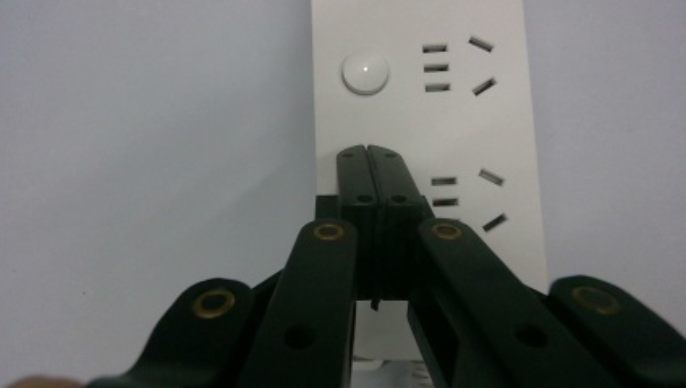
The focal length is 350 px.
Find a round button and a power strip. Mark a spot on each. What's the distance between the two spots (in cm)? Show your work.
Round button: pixel (364, 65), depth ≈ 11.1 cm
Power strip: pixel (423, 92), depth ≈ 11.1 cm
Difference in the image plane ≈ 2.0 cm
Depth difference = 11.1 - 11.1 = 0.0 cm
Distance = √(difference in the image plane² + depth difference²) = √(2.0² + 0.0²) = 2.0 cm
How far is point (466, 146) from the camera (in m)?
0.108
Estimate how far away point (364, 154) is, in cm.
10.6
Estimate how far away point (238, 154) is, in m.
0.143
